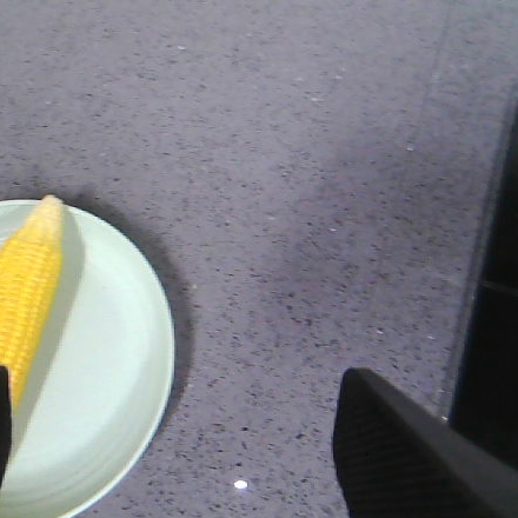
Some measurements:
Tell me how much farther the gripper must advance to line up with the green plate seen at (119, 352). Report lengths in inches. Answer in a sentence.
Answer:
Looking down the gripper's axis, the fingertips are behind the green plate seen at (119, 352) by 8.3 in.
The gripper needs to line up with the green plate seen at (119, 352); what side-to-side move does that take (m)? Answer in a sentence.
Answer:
Laterally, the green plate seen at (119, 352) lies away from the gripper tips by 0.034 m left.
